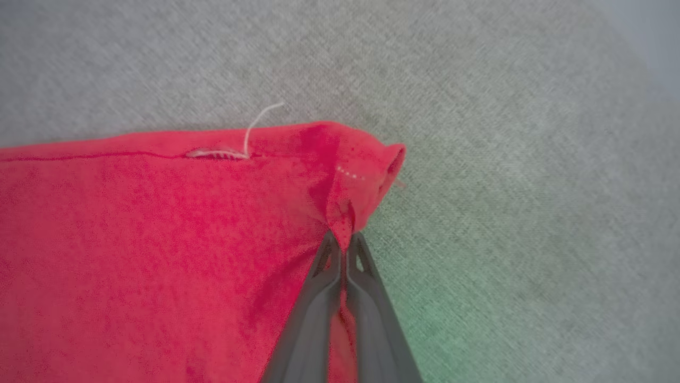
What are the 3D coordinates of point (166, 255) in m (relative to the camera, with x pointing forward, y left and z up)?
(0.103, 0.068, -0.025)

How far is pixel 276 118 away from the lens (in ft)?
0.369

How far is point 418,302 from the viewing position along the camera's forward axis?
11.5 centimetres

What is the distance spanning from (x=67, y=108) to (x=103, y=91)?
0.67 inches

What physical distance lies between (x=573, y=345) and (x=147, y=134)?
218mm

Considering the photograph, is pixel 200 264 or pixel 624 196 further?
pixel 624 196

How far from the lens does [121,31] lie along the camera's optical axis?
4.30 inches

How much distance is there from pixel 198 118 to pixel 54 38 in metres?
0.075

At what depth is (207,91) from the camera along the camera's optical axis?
111mm

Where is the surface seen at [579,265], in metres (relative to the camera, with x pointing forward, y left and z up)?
(0.126, -0.118, -0.036)

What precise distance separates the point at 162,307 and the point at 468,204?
13.5 centimetres

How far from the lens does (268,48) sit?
0.373ft

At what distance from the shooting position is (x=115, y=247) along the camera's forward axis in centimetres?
10.3

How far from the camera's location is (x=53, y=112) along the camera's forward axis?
0.348ft

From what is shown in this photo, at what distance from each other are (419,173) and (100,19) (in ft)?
0.507

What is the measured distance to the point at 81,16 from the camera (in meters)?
0.108

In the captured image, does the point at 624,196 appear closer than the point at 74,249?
No

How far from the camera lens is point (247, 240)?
102 mm

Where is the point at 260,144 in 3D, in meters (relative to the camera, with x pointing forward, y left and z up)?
(0.104, 0.031, 0.018)
